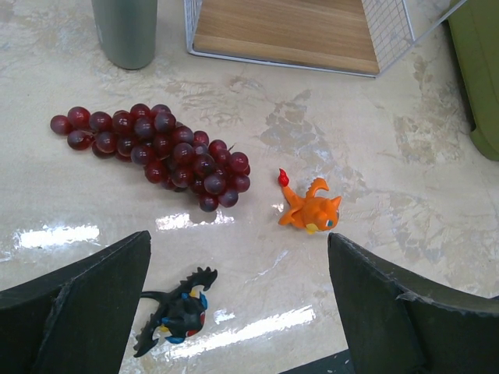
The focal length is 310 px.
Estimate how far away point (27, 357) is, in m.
0.066
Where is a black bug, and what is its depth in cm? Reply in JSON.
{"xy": [177, 312], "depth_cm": 25.4}
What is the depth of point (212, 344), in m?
0.304
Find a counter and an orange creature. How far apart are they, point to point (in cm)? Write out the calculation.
Counter: at (405, 164), depth ≈ 45.8 cm
Orange creature: at (310, 209), depth ≈ 33.0 cm
Difference across the image ≈ 17.9 cm
Depth difference = 45.8 − 33.0 = 12.8 cm
Straight-line distance = √(difference across the image² + depth difference²) = √(17.9² + 12.8²) = 22.0 cm
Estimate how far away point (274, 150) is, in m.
0.387
